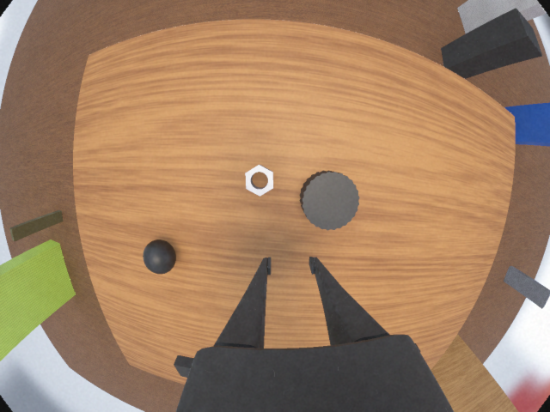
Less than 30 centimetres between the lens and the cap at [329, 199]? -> yes
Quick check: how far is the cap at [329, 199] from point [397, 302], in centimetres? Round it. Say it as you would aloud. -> twenty centimetres
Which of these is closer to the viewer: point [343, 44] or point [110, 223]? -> point [343, 44]
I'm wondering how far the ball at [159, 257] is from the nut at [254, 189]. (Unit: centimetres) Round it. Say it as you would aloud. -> twelve centimetres
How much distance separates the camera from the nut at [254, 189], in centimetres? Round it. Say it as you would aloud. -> nineteen centimetres
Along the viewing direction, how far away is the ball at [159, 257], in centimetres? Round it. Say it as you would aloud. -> nineteen centimetres
